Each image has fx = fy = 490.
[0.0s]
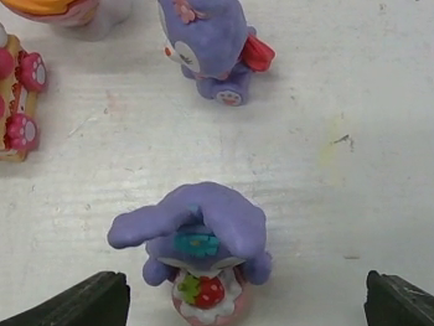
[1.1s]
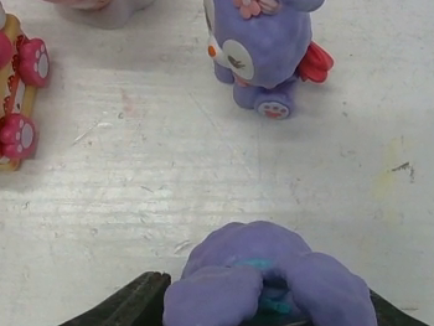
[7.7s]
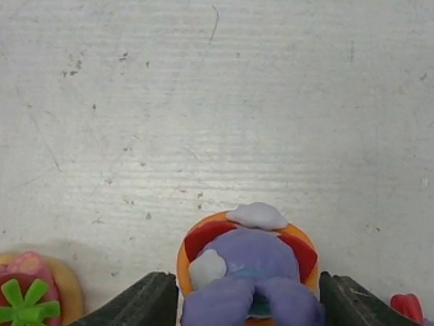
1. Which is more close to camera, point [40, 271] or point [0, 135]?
Point [40, 271], by the look of it.
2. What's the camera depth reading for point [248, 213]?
181 mm, roughly.
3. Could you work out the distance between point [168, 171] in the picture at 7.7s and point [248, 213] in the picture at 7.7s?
~64 mm
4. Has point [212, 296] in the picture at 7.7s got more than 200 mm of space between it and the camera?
no
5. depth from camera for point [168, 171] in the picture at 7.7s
Estimated at 233 mm.
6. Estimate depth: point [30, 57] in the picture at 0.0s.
210 mm from the camera.
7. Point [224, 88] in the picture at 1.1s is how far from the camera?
180 mm, roughly.
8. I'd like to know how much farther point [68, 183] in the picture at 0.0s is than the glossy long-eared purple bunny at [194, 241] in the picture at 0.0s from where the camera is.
Looks like 71 mm.
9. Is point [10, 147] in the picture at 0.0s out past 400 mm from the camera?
no
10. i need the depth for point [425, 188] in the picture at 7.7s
That's 219 mm.
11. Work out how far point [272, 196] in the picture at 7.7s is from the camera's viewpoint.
The camera is 225 mm from point [272, 196] in the picture at 7.7s.
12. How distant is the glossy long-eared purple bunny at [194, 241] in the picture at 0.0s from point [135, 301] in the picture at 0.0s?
Around 68 mm, point to point.
